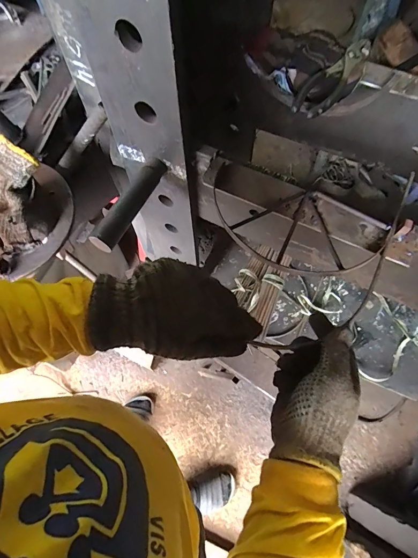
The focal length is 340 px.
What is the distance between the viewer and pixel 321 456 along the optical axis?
29.2 centimetres

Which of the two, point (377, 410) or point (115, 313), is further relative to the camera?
point (377, 410)

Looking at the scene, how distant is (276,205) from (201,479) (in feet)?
3.366

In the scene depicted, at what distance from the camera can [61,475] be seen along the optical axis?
0.815 feet

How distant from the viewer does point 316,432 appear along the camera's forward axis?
0.300m

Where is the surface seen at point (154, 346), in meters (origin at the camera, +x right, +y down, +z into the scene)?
(-0.052, 0.064, 0.324)

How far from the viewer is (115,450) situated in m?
0.297

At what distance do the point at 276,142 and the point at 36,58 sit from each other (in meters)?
1.100

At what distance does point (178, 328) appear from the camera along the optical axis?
32.1 cm

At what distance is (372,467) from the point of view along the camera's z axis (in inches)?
45.25

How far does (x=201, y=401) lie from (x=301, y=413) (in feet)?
3.319

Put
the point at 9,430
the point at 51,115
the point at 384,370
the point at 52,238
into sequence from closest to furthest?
the point at 9,430 < the point at 52,238 < the point at 51,115 < the point at 384,370

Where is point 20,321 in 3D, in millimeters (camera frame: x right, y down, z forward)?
(-166, 37, 300)

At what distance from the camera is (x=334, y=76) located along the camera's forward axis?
51.8cm

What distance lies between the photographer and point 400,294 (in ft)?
1.836

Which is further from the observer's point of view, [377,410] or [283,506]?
[377,410]

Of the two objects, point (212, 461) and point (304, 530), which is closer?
point (304, 530)

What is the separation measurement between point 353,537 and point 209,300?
1.051 m

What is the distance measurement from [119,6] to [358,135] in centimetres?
48.5

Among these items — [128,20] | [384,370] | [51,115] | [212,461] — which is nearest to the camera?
[128,20]

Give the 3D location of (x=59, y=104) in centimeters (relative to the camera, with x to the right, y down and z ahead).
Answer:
(-29.8, -34.8, 68.1)

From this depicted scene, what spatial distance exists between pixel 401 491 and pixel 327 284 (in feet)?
2.369

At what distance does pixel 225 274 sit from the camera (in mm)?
1016
